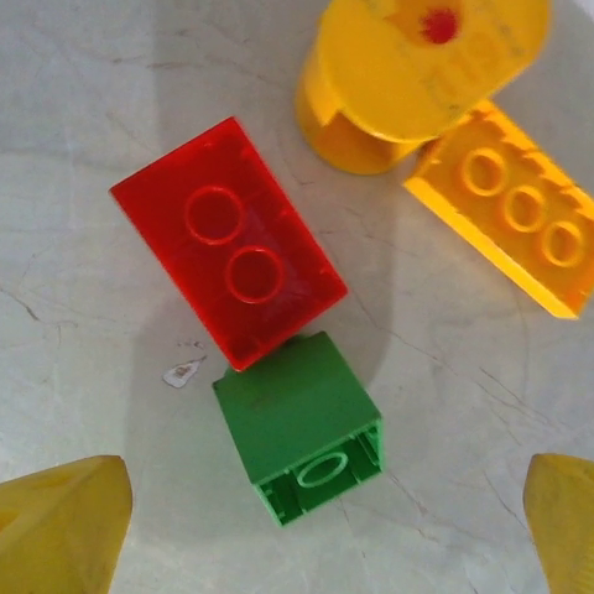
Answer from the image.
Question: If the flat plate at x=515, y=229 were slid straight up to the top edge of the photo, would it still be in the left half?
Answer: no

Question: Sorting by position in the frame with the highest in the image listed first, which of the green lego at x=300, y=439 or the glossy red lego at x=228, y=275 comes first?
Answer: the glossy red lego

